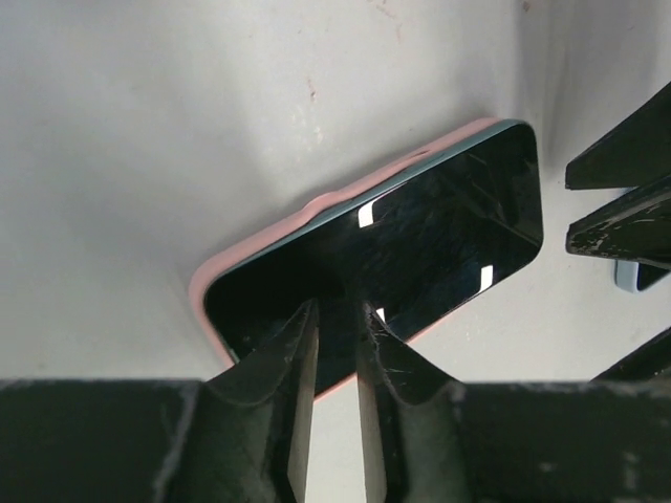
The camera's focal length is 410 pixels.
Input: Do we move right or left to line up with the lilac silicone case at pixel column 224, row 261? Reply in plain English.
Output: Looks like left.
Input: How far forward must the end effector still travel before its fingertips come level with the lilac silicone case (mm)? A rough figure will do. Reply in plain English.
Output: Close to 7mm.
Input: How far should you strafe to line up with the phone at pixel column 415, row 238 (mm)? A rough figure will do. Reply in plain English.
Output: Something like 33mm right.
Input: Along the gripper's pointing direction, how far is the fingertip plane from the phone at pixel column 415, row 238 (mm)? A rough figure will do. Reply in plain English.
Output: I'd say 28mm.
